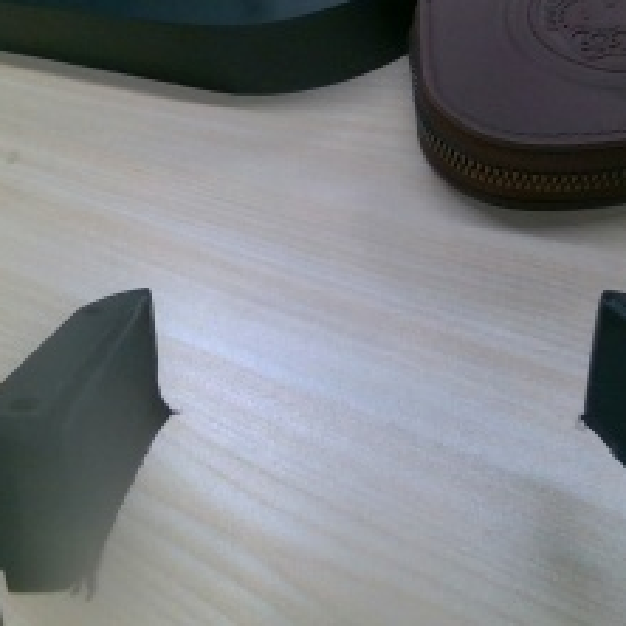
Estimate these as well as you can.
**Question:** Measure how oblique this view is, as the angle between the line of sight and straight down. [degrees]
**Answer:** 33°

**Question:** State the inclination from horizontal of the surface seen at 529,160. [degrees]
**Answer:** 86°

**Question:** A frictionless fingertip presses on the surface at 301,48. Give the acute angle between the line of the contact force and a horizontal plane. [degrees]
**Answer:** 1°

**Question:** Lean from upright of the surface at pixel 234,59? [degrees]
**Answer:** 2°

